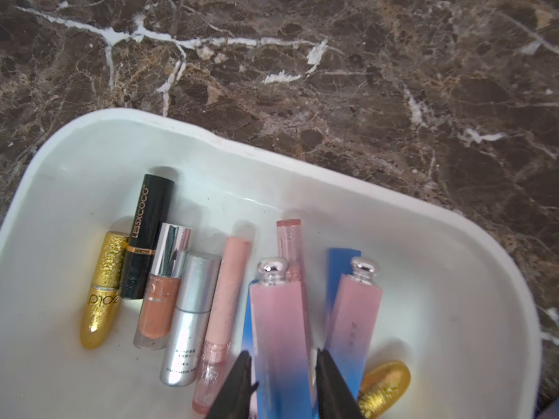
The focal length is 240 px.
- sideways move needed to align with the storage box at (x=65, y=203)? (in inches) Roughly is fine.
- 5 in left.
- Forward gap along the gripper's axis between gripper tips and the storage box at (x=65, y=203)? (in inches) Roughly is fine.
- Around 2 in.
